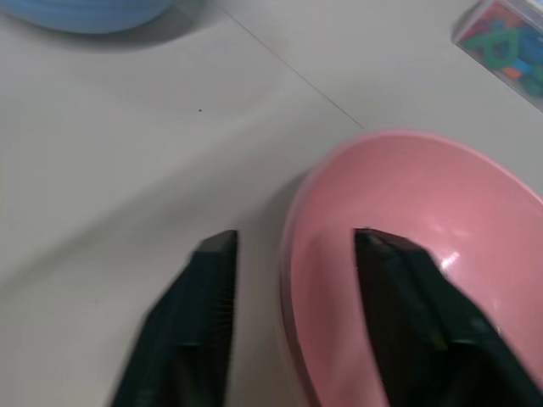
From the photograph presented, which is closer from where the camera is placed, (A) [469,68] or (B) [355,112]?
(B) [355,112]

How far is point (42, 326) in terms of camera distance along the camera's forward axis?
0.114 m

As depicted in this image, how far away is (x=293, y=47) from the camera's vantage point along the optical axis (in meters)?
0.234

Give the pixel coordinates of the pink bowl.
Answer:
(450, 203)

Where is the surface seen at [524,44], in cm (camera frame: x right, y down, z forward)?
(23.1, -14.2, 29.5)

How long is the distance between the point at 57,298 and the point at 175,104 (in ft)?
0.353

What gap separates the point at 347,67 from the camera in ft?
0.803

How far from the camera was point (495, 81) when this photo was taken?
12.57 inches

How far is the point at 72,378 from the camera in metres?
0.110

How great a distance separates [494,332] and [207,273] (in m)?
0.056

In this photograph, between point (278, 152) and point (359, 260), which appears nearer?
point (359, 260)

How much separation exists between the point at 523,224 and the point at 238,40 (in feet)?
0.634

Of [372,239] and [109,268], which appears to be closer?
[372,239]

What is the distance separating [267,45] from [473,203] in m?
0.160

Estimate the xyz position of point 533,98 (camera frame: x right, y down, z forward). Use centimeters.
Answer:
(25.6, -10.0, 31.7)

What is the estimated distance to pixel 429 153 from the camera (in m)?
0.152

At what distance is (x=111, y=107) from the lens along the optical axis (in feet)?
0.533

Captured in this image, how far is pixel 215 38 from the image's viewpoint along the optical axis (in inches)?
8.29
